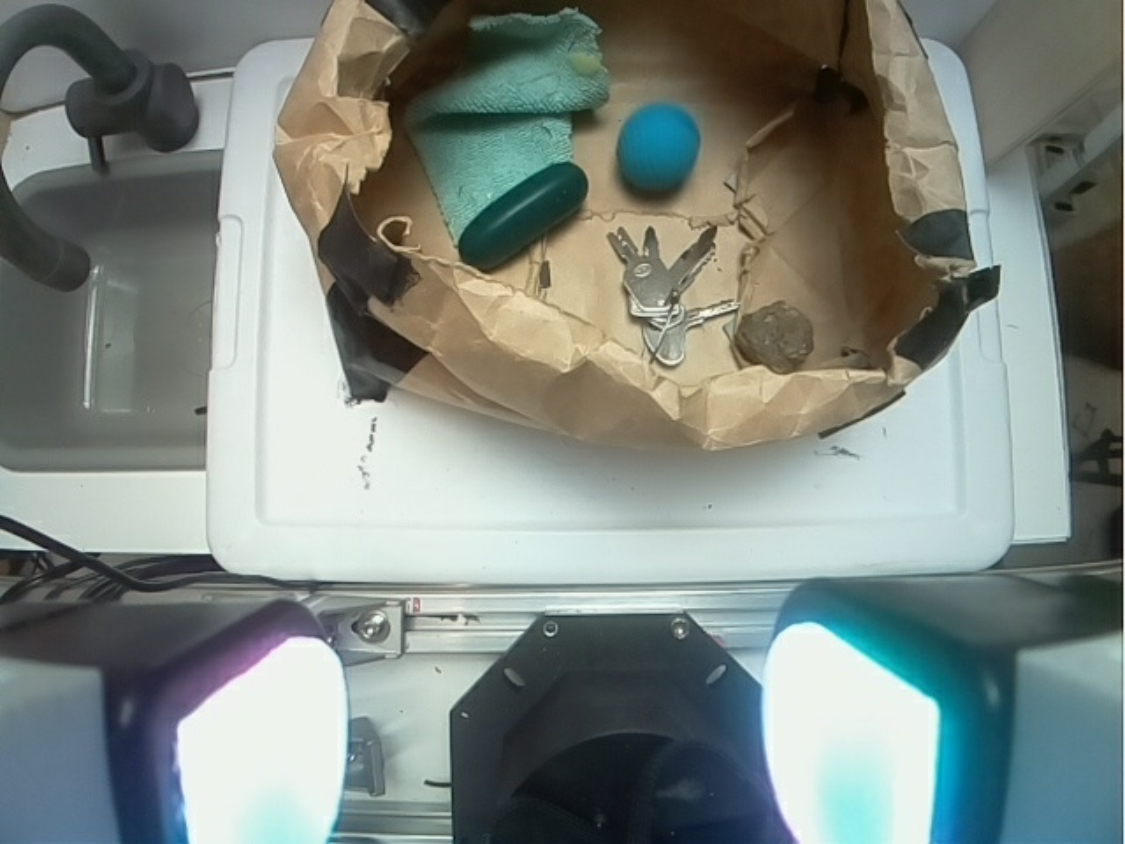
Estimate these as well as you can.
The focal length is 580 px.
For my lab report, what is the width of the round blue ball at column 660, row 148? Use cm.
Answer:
3.7 cm.
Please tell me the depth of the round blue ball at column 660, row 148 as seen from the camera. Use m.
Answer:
0.260 m.
